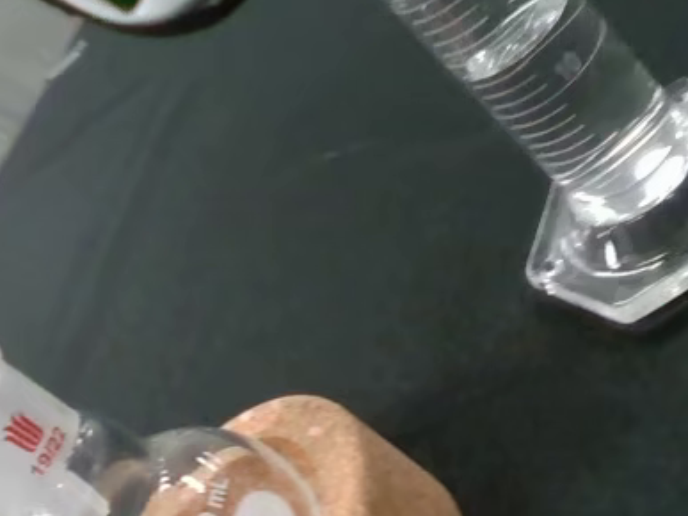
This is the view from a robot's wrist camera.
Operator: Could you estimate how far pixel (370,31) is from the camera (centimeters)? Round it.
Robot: 41 cm.
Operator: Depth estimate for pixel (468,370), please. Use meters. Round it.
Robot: 0.24 m.
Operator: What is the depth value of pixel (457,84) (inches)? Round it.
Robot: 13 in.
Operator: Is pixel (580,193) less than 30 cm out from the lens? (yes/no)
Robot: Yes.
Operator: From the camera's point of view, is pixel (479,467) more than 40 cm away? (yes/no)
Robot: No.
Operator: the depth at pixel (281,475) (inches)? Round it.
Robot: 8 in.
